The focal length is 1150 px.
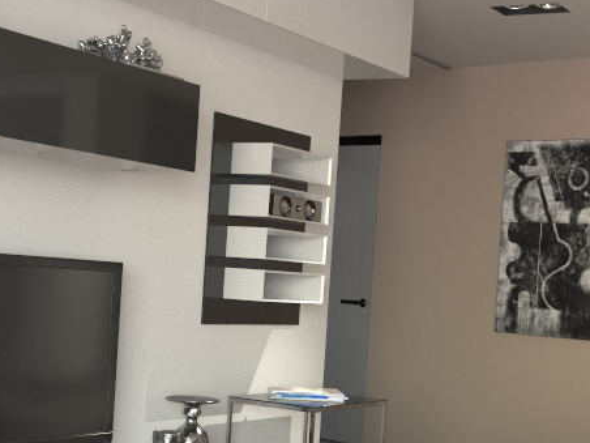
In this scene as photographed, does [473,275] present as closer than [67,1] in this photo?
No

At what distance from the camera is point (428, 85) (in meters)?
7.47

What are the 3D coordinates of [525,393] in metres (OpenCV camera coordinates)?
(1.37, 1.03, 6.73)

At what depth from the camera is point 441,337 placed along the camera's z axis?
7216 millimetres

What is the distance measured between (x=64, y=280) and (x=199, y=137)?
1.03 m

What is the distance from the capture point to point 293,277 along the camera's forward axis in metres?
5.43

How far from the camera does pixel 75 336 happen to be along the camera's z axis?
13.9 ft

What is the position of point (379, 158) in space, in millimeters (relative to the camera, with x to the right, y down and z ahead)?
(570, -421, 7777)

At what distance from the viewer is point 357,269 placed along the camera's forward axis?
7.83 meters

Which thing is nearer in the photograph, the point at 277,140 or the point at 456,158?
the point at 277,140

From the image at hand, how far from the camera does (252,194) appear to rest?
5039 millimetres

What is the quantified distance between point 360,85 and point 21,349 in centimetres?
430

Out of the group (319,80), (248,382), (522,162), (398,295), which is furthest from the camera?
(398,295)

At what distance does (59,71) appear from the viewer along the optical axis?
3.83m

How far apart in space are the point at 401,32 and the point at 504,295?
2.04 metres

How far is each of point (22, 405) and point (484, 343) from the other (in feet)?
11.8

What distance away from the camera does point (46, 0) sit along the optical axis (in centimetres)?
429

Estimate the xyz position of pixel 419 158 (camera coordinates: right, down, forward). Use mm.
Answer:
(810, -408, 7472)

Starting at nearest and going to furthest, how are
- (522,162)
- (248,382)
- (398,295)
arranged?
1. (248,382)
2. (522,162)
3. (398,295)

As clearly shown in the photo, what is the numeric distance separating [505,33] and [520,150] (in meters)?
0.90

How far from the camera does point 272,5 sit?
15.5 ft

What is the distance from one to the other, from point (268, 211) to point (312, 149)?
2.43 feet

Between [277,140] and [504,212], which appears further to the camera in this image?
[504,212]
